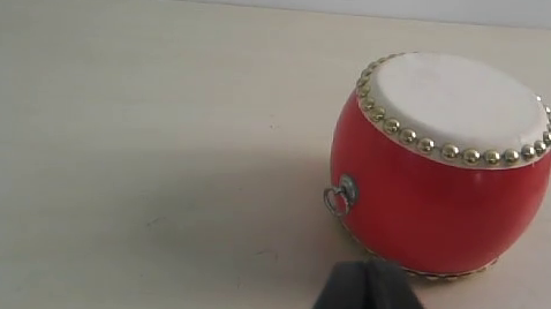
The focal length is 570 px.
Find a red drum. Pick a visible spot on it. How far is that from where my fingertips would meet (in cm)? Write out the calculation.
Where the fingertips would meet: pixel (367, 302), depth ~ 12.0 cm
Red drum: pixel (443, 143), depth ~ 29.8 cm
Forward = object depth - fingertip depth = 29.8 - 12.0 = 17.8 cm
Right of the fingertips ~ 4.2 cm
Down from the fingertips ~ -3.6 cm
Total distance = sqrt(forward**2 + right**2 + down**2) = sqrt(17.8**2 + 4.2**2 + (-3.6)**2) = 18.6 cm
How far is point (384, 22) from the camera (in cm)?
68.7
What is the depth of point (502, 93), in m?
0.346
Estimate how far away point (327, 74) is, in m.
0.554
